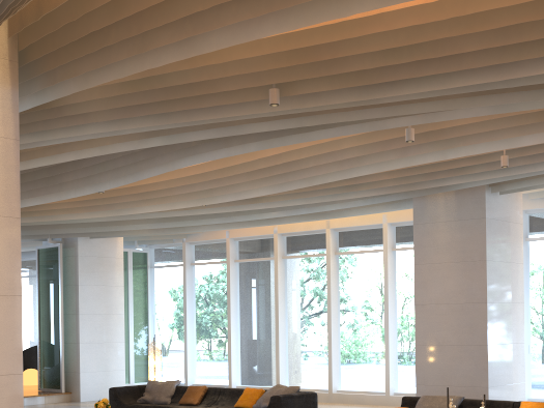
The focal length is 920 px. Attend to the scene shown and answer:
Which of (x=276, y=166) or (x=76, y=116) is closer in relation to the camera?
(x=76, y=116)

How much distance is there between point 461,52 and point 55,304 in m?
14.4

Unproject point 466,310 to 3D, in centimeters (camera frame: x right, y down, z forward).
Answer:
(291, 158, 1359)

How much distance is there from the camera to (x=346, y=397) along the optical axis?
1782 cm

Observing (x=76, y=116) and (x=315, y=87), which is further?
(x=76, y=116)

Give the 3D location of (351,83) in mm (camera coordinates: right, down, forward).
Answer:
(666, -993, 7827)

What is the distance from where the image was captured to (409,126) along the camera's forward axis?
9760 mm

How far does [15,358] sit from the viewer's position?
23.8 ft

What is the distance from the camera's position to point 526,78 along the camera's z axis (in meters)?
7.50

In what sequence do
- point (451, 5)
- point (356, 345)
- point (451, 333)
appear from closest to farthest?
1. point (451, 5)
2. point (451, 333)
3. point (356, 345)

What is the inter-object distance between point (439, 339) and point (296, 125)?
607cm

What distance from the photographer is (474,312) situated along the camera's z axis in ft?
44.3

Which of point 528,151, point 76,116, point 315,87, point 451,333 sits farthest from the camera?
point 451,333

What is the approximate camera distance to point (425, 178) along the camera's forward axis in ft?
42.5

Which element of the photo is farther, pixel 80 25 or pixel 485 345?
pixel 485 345

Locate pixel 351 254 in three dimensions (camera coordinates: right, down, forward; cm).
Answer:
(159, 100, 1834)

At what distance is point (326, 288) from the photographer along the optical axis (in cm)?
1837

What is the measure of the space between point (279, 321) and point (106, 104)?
10.9 meters

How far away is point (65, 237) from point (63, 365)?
271 centimetres

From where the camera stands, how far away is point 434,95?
7832 millimetres

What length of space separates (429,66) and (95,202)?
9359 millimetres

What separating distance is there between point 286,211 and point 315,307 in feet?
10.7

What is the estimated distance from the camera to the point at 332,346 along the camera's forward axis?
18.2 m
